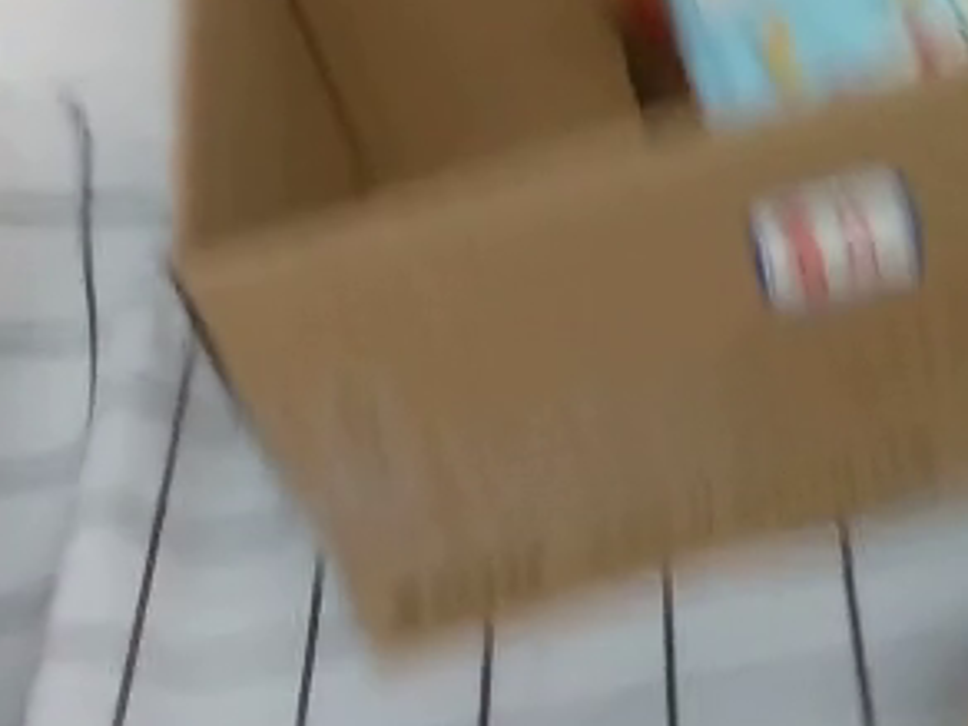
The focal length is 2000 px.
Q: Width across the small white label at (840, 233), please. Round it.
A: Approx. 4 centimetres.
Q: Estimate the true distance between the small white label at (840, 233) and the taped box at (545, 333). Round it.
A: Approx. 7 centimetres.
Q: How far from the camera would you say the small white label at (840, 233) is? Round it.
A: Approx. 47 centimetres.
